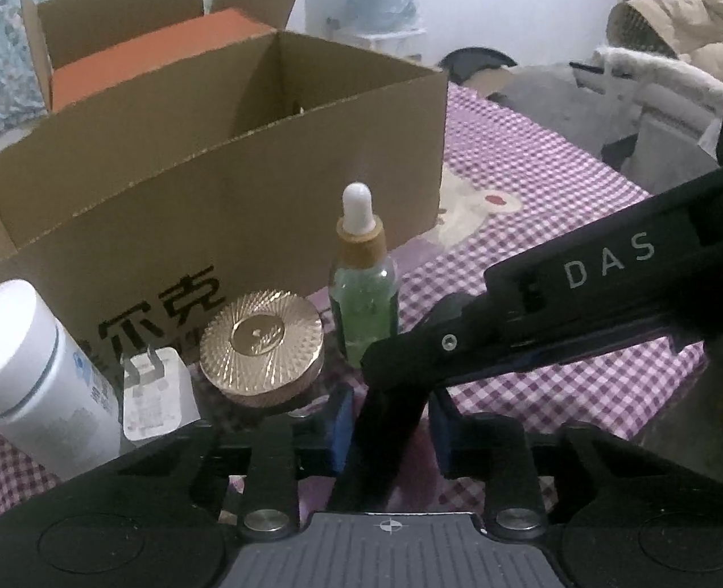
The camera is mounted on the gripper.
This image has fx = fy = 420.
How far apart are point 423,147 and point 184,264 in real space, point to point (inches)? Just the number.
5.9

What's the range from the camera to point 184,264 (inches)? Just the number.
7.4

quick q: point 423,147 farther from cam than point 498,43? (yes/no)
No

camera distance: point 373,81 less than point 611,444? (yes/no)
No

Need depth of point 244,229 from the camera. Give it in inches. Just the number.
7.8

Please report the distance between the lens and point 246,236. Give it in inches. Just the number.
7.9

